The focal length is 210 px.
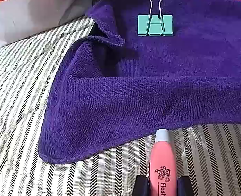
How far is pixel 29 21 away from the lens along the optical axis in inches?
11.13

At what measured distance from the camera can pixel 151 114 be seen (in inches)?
5.56

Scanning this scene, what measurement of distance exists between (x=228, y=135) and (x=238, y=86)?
0.037 m

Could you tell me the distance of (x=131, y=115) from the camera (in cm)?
14.1

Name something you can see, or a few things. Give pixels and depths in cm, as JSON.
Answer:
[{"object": "grey-and-white striped bedcover", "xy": [2, 165], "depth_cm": 14.4}, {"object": "mint-green binder clip", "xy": [155, 24], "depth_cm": 24.2}, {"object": "purple terry towel", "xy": [200, 82], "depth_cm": 12.6}]

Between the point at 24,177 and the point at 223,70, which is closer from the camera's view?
the point at 24,177

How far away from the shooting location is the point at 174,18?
0.273 meters

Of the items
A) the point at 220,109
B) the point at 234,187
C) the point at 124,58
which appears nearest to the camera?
the point at 234,187

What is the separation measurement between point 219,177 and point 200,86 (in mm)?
59

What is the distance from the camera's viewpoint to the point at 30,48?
0.280 m

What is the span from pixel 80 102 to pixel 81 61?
38mm

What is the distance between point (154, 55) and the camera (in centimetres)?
21.3

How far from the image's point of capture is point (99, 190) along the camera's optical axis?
0.397 ft

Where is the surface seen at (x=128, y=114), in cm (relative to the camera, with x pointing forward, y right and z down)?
(14.0, 0.5, 1.1)

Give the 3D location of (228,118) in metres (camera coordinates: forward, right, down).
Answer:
(0.139, 0.077, 0.014)

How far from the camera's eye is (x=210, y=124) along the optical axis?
145mm

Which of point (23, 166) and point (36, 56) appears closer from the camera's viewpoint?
point (23, 166)

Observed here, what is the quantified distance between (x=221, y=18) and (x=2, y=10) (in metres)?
0.311
